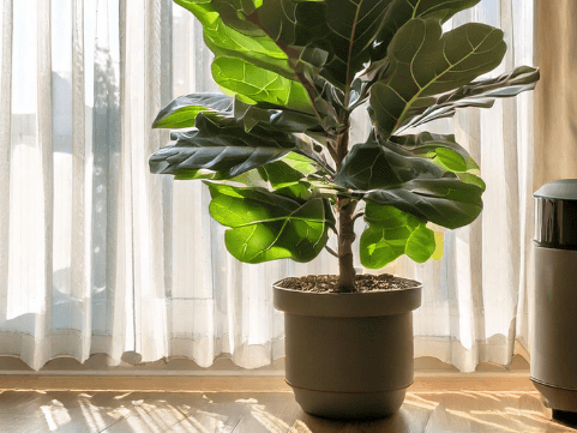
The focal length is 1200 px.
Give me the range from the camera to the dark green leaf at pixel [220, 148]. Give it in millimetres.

Roughly 2445 millimetres from the viewpoint.

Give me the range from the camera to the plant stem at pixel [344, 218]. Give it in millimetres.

Roughly 2602 millimetres from the viewpoint.

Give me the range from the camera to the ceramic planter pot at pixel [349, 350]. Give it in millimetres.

Roughly 2544 millimetres from the viewpoint.

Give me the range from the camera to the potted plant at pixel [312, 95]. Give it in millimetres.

Roughly 2487 millimetres from the viewpoint.

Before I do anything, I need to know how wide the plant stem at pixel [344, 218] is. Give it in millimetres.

Something like 37 millimetres.

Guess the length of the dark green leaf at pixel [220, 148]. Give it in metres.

I'd say 0.299 metres.

